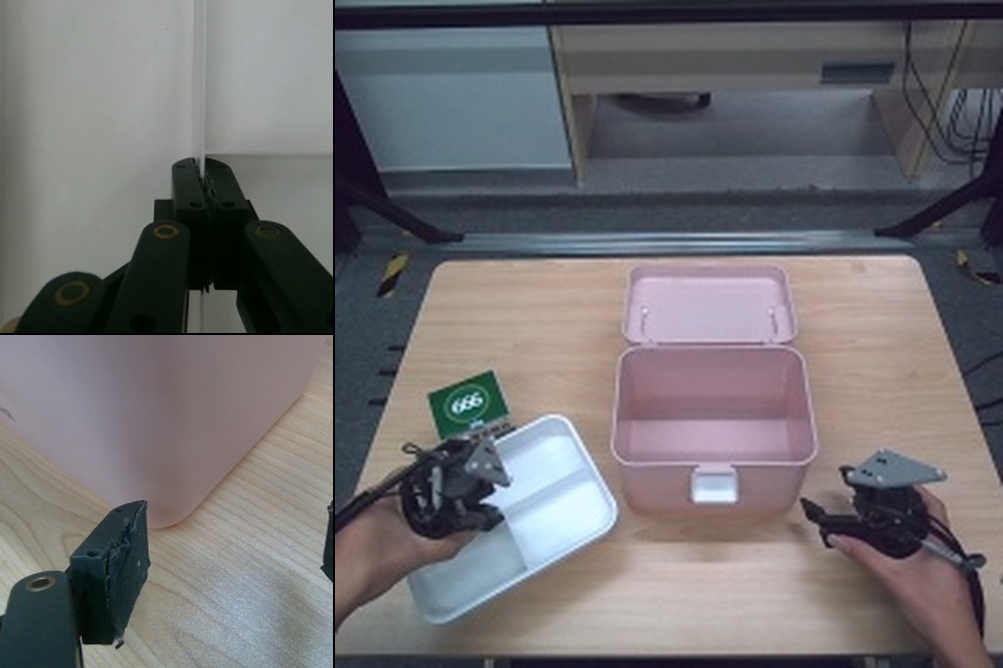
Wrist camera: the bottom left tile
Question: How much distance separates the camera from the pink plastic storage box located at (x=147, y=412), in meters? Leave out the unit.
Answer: 0.076

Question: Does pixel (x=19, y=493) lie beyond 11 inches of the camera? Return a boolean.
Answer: False

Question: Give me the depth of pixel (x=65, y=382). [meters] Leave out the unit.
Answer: 0.077

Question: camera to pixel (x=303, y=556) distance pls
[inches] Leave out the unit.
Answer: 5.0

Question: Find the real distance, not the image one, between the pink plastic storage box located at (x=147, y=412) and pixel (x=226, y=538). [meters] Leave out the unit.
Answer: 0.080

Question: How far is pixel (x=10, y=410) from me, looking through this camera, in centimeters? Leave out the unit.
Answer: 14.3

